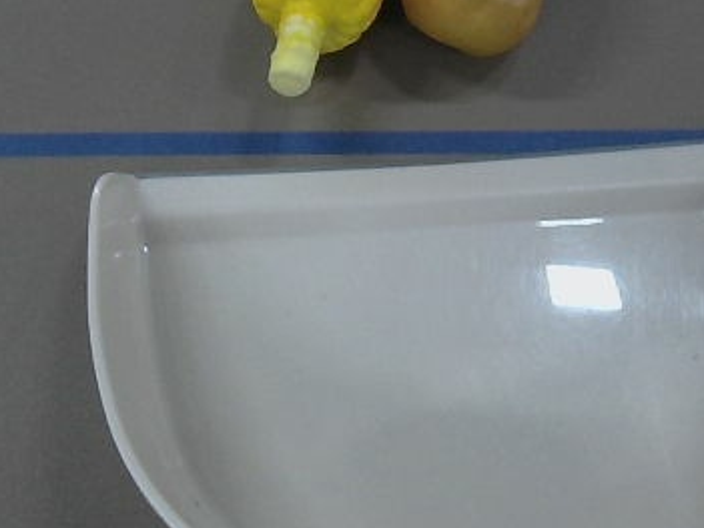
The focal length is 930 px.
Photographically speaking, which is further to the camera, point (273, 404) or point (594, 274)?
point (594, 274)

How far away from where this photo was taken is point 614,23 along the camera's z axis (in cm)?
36.9

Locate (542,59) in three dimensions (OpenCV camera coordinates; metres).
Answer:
(0.073, -0.079, 0.360)

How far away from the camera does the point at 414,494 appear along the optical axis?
0.922 ft

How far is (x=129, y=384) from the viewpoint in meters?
0.288

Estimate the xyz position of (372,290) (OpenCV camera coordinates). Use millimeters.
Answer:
(7, 9, 312)

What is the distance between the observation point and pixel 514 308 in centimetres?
31.0

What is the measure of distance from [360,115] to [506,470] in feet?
0.461

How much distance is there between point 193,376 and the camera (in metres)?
0.297

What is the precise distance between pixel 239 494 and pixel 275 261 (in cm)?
7.9

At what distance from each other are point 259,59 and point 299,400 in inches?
5.45

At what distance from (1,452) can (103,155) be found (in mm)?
111

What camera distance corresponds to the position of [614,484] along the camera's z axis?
11.15 inches

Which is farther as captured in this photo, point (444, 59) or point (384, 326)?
point (444, 59)

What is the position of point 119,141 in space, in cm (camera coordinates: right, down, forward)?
(-8.5, -4.5, 34.0)

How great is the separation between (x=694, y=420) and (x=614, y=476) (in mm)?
33

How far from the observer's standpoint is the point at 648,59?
361 millimetres

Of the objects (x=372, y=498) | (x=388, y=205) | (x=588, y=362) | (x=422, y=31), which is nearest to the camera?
(x=372, y=498)

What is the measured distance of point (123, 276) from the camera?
308mm

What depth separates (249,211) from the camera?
0.323 m

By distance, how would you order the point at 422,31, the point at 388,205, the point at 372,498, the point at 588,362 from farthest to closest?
the point at 422,31
the point at 388,205
the point at 588,362
the point at 372,498

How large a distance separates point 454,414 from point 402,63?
0.462 ft

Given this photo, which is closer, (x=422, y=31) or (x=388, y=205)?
(x=388, y=205)
